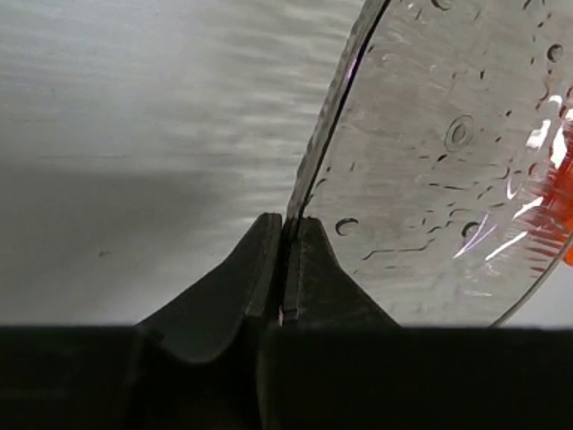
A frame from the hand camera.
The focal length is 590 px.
the spot at x=539, y=297 depth value ... 0.392 m.
lens-to-spot at x=409, y=235 distance ... 0.188 m.
range to the spot at x=58, y=260 ... 0.149 m.
farther of the spot at x=143, y=14 and the spot at x=343, y=230 ... The spot at x=343, y=230.
the spot at x=66, y=306 camera distance ... 0.159 m.
straight-line distance the spot at x=409, y=235 to the spot at x=143, y=14 ... 0.107 m.
depth at the spot at x=370, y=175 ... 0.167 m.
